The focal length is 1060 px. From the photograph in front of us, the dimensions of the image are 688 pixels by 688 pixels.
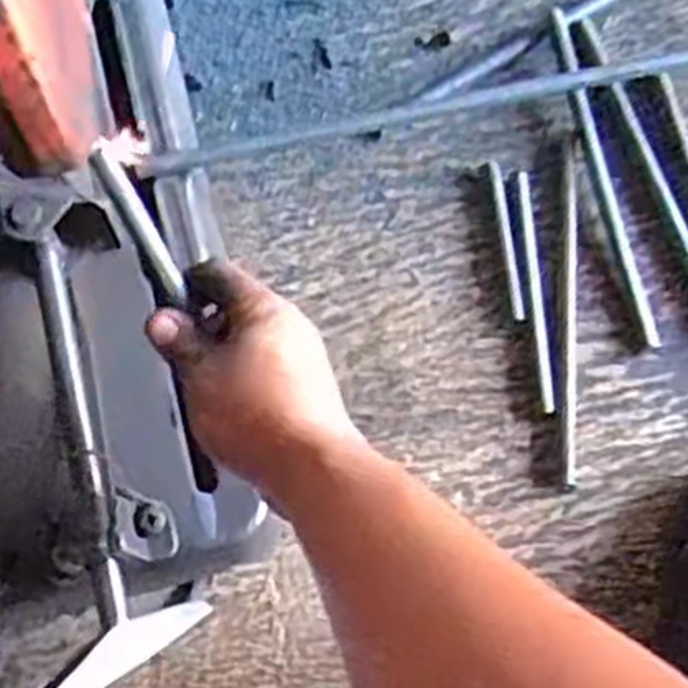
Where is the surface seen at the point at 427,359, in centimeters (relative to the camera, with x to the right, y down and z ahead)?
(5.4, 1.0, 69.3)

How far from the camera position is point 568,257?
0.705 m

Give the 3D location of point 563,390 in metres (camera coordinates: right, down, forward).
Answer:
(0.139, 0.030, 0.677)

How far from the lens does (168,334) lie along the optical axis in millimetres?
483

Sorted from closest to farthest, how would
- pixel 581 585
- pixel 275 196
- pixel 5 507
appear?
pixel 5 507
pixel 581 585
pixel 275 196

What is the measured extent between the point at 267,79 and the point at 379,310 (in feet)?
0.611

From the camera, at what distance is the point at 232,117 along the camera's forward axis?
74.0 cm

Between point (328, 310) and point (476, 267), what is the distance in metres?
0.103

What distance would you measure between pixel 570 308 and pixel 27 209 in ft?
1.136

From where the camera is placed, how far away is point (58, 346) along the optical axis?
587mm

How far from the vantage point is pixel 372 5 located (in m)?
0.770

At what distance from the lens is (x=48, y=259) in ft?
1.949

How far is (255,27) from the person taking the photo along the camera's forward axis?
76.4 centimetres

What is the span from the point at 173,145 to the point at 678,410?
36.3 cm

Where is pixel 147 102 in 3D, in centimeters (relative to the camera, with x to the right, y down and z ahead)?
(-12.4, -15.2, 67.3)

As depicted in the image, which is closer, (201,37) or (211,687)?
(211,687)

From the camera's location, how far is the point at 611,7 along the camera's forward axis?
76.3 cm

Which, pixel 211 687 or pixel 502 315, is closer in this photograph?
pixel 211 687

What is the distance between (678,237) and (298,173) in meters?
0.254

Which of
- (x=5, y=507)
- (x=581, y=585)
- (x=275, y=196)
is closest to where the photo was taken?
(x=5, y=507)

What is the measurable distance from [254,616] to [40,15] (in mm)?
424

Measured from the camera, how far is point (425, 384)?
688 mm

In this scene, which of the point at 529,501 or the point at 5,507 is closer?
the point at 5,507
